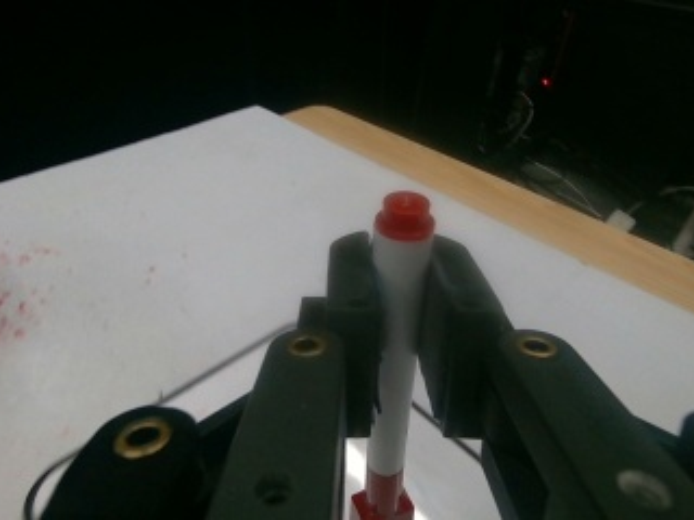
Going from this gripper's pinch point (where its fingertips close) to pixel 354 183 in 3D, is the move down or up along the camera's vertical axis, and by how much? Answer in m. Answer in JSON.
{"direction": "up", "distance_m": 0.075}

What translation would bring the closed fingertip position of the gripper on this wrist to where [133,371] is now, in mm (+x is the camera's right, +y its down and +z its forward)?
(-125, 54, 142)

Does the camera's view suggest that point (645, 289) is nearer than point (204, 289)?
No

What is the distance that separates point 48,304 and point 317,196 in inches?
8.24

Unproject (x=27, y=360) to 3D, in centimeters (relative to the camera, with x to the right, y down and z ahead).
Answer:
(-17.5, 5.5, 25.9)

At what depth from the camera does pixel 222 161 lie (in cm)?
44.4

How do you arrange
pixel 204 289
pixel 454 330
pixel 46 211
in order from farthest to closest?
pixel 46 211 > pixel 204 289 > pixel 454 330

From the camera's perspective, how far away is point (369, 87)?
4.693 ft

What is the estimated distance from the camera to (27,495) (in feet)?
0.664

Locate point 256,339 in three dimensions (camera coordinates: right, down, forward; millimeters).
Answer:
(-52, 46, 274)

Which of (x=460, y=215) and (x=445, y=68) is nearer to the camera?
(x=460, y=215)

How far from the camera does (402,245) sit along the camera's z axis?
0.090 metres

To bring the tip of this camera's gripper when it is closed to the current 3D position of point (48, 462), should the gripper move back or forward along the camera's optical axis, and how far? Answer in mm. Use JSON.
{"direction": "forward", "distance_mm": 102}

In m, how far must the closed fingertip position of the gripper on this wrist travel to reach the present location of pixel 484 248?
0.255

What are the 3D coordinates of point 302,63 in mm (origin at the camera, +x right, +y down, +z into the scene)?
(-123, -545, 1308)

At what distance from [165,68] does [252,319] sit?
0.903 meters

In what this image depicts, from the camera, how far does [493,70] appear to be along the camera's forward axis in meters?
1.625

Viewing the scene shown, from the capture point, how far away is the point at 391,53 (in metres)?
1.367

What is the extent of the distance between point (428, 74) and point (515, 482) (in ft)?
4.764

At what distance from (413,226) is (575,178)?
1.859 meters

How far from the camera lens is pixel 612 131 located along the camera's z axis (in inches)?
61.19

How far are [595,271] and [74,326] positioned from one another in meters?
0.343

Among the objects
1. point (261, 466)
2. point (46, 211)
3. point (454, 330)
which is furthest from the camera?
point (46, 211)

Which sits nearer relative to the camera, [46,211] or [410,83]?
[46,211]

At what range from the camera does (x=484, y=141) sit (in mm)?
1758

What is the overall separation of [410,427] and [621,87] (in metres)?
1.655

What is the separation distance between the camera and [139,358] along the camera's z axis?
10.29 inches
